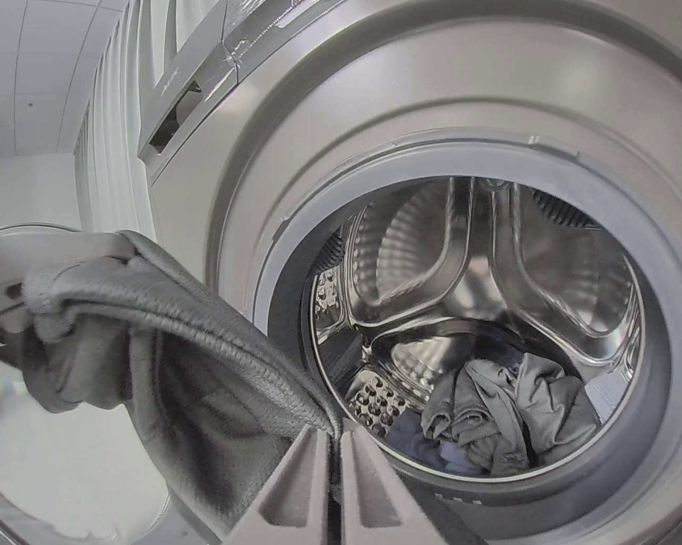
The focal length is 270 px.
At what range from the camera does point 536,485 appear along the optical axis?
0.567ft

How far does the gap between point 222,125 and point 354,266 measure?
1.210ft

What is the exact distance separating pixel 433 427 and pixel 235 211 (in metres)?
0.323

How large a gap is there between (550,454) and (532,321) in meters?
0.194

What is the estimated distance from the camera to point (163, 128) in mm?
238

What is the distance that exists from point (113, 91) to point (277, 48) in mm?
2049

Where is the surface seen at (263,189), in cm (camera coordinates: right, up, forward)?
(-5.9, 6.4, 20.0)

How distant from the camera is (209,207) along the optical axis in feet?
0.768

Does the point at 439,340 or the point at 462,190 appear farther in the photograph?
the point at 439,340

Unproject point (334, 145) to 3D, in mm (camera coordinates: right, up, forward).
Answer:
(-3, 79, 159)

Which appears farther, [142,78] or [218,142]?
[142,78]

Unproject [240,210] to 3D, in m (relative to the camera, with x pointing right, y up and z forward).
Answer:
(-0.085, 0.053, 0.219)

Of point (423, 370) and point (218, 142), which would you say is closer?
point (218, 142)

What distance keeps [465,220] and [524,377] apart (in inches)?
9.08

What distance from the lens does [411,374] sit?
498 mm

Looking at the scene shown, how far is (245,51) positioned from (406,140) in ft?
0.490

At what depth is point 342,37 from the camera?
12.9cm

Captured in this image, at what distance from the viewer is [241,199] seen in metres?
0.215

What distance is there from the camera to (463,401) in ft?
0.955

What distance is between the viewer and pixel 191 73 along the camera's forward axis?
0.653 feet

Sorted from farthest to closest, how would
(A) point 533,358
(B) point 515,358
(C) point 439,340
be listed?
(C) point 439,340 → (B) point 515,358 → (A) point 533,358

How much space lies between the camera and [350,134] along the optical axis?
0.499 feet

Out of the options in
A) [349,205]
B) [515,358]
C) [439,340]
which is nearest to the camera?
[349,205]
